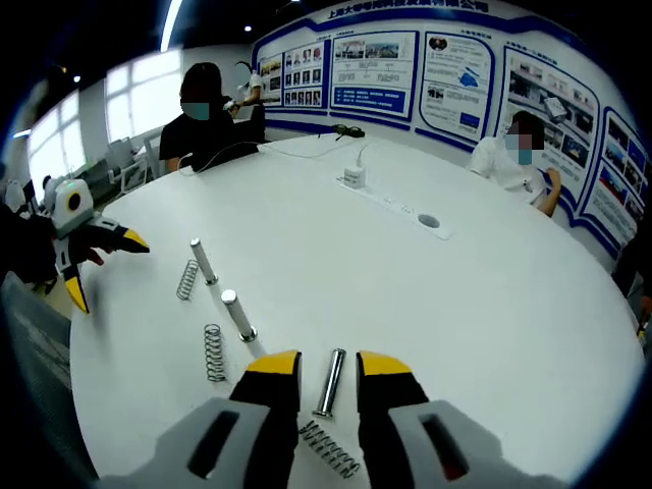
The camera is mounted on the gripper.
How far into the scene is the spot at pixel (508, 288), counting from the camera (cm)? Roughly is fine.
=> 22 centimetres
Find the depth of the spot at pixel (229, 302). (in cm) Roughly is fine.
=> 13 centimetres
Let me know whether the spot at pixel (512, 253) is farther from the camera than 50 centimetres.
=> no
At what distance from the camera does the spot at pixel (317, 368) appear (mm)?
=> 154 millimetres
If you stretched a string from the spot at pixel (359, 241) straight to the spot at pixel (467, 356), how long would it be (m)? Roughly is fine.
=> 0.19 metres
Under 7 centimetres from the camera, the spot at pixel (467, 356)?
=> no
